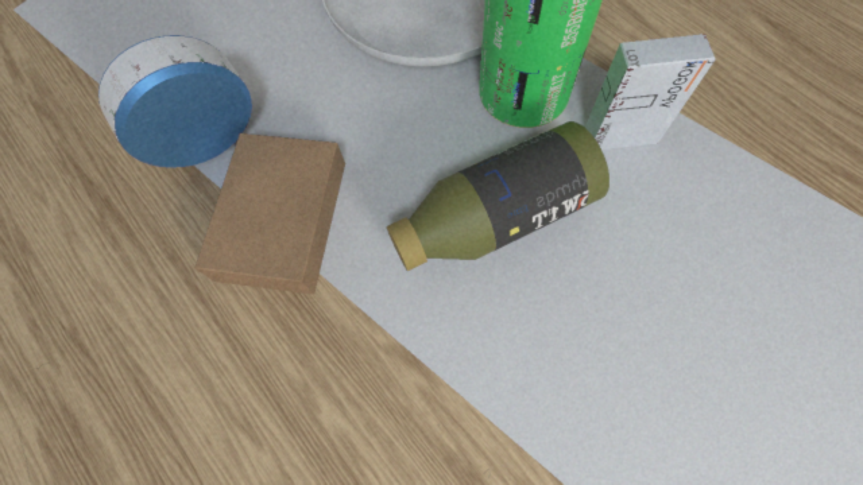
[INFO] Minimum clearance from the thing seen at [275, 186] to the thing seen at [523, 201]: 1.7 inches
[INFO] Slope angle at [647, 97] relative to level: 90 degrees
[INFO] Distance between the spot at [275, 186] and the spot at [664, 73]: 9.4 inches
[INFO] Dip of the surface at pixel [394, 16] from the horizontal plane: 0 degrees
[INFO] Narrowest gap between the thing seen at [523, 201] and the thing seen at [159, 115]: 5.2 inches
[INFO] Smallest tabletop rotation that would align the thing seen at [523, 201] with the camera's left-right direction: 26 degrees
